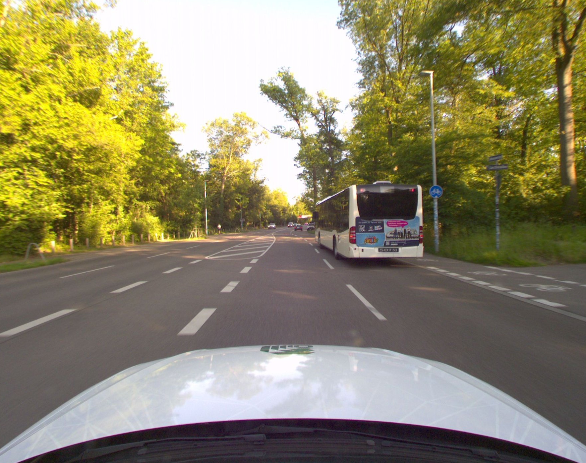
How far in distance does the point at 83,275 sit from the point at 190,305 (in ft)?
21.6

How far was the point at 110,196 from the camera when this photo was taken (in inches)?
1097

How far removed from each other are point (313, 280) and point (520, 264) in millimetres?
7800

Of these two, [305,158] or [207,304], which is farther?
[305,158]

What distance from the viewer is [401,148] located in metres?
17.2

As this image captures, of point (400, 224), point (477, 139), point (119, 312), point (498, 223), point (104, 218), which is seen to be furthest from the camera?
point (104, 218)

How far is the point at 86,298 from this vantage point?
696cm

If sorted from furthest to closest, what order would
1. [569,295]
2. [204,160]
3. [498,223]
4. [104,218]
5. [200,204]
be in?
[204,160]
[200,204]
[104,218]
[498,223]
[569,295]

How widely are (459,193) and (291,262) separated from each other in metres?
11.5

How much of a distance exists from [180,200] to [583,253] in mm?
39892

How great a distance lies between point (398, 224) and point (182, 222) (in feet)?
129

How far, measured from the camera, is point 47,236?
1804cm

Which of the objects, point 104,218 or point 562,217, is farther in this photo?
point 104,218

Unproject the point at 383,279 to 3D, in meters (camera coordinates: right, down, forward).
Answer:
(2.50, 1.33, 9.13)

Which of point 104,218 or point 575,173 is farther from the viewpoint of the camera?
point 104,218

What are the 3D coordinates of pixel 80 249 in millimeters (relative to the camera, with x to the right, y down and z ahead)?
(-15780, 1329, 23284)

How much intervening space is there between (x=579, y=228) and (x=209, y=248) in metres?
21.1

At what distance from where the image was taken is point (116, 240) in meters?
28.2

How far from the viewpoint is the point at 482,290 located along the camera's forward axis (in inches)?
293

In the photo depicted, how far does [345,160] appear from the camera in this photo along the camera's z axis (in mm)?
43464

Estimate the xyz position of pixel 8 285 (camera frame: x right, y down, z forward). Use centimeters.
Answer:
(-809, 151, 888)

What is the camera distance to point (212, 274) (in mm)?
10292

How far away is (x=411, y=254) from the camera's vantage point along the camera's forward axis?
33.8ft
